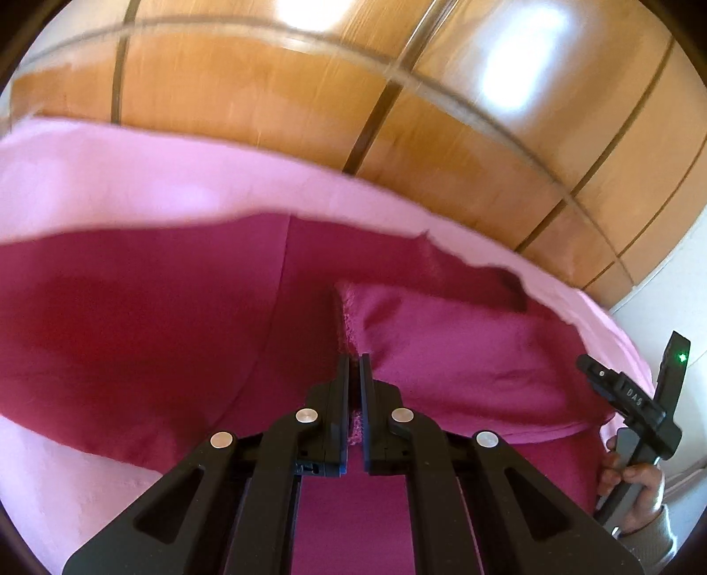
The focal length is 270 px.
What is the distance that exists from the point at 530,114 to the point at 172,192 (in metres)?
0.47

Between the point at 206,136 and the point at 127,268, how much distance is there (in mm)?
285

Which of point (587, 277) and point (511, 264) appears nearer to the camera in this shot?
point (511, 264)

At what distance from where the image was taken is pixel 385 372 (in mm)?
148

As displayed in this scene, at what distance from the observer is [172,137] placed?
248 millimetres

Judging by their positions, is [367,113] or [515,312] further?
[367,113]

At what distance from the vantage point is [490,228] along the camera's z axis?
462 mm

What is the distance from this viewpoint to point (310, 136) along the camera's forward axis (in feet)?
1.06

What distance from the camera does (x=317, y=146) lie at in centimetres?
33.6

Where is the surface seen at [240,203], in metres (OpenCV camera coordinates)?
(-0.102, -0.080, 0.215)

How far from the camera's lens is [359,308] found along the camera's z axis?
16.2 cm

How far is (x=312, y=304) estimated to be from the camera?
156 millimetres

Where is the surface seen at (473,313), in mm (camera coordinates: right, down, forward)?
(93, 15, 202)

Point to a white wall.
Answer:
[681, 283]

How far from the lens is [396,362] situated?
0.15 m

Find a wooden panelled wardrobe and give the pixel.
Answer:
(398, 89)

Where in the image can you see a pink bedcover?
(133,186)

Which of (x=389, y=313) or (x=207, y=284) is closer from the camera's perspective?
(x=207, y=284)

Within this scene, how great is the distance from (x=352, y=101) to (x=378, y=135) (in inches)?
2.44

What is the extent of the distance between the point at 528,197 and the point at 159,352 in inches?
21.50

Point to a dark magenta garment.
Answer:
(146, 336)
